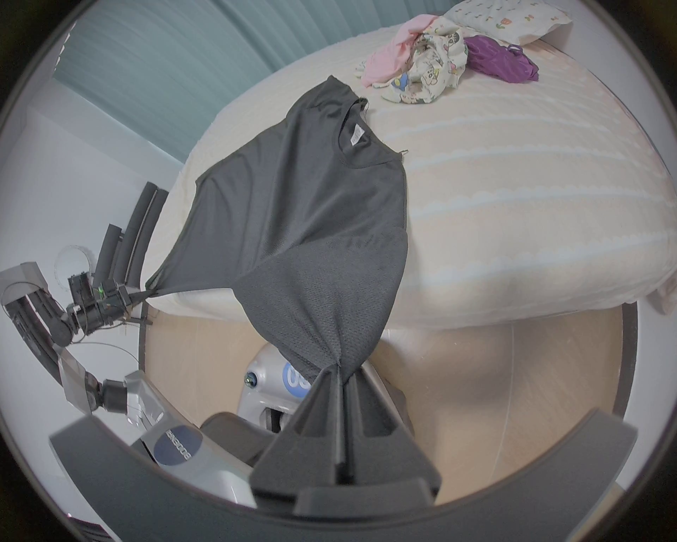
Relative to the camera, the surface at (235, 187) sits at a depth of 37.4 cm.
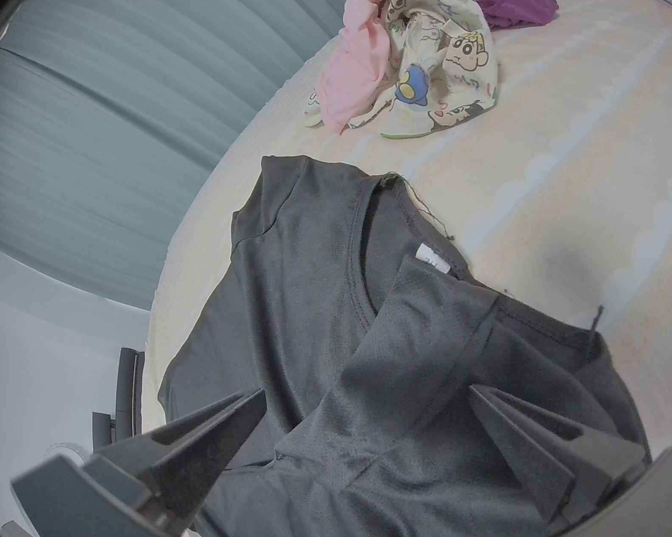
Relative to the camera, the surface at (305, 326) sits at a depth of 16.6 cm.
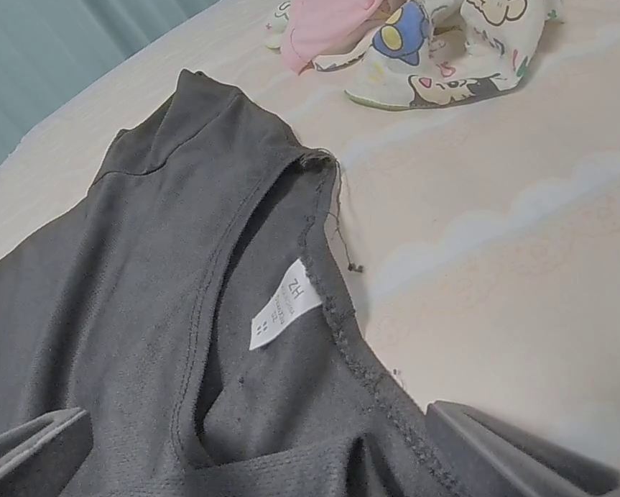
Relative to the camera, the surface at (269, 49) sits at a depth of 36.6 cm.
